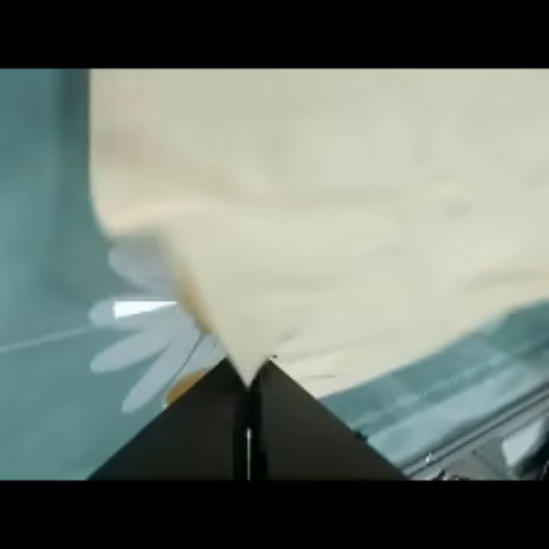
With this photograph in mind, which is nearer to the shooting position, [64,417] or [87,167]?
[87,167]

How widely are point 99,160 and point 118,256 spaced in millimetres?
34

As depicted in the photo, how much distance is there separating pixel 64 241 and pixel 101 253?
0.01 metres

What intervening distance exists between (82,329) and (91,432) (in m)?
0.05

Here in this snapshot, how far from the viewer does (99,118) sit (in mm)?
163

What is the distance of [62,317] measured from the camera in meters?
0.19

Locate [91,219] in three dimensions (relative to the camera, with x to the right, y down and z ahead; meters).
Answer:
(-0.050, -0.020, 0.178)

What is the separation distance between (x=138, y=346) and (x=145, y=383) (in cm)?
2.0

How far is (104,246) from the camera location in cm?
18.6

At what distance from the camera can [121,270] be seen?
0.20 metres

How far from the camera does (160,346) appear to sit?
224mm

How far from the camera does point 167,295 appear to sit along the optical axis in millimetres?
212

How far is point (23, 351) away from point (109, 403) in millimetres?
46

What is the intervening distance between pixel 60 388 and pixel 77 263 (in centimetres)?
5.0

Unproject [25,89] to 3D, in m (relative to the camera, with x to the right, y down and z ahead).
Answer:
(-0.058, -0.049, 0.147)

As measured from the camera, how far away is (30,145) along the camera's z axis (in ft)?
0.51

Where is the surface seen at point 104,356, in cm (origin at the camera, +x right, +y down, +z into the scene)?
(-5.4, 2.6, 20.9)

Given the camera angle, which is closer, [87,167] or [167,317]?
[87,167]

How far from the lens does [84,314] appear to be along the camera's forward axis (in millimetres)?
195

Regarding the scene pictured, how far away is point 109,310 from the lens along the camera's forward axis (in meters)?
0.20
